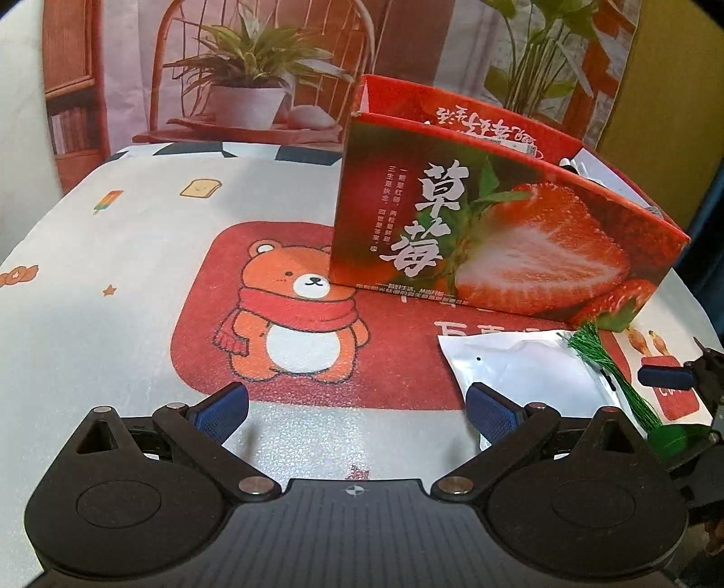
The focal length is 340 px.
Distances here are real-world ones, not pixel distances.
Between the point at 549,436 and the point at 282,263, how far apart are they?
227mm

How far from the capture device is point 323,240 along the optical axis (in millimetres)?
291

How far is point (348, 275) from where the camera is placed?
0.245 m

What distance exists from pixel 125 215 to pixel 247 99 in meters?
0.364

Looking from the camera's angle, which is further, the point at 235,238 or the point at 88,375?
the point at 235,238

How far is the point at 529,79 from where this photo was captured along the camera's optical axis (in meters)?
0.463

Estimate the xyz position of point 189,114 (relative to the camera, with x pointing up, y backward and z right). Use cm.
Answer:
(36.4, -51.5, -31.8)

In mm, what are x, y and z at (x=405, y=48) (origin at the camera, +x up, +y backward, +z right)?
(437, -450, 85)

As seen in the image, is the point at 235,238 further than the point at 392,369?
Yes

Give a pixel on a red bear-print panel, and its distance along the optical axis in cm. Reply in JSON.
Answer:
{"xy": [290, 317], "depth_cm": 22.5}

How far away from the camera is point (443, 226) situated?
209mm

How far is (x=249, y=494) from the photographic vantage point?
0.182 feet

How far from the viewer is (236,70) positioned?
18.31 inches

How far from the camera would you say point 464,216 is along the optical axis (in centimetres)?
20.2

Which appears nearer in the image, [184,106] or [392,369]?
[392,369]

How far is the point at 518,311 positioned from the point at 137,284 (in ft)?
1.001

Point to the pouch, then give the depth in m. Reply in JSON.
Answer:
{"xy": [525, 371], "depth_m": 0.211}

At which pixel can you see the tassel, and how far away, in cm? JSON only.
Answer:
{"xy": [596, 352], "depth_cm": 22.8}

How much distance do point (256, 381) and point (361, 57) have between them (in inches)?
21.51

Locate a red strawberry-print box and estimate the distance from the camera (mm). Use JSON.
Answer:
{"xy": [507, 235], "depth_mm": 208}

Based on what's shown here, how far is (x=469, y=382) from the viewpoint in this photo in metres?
0.200
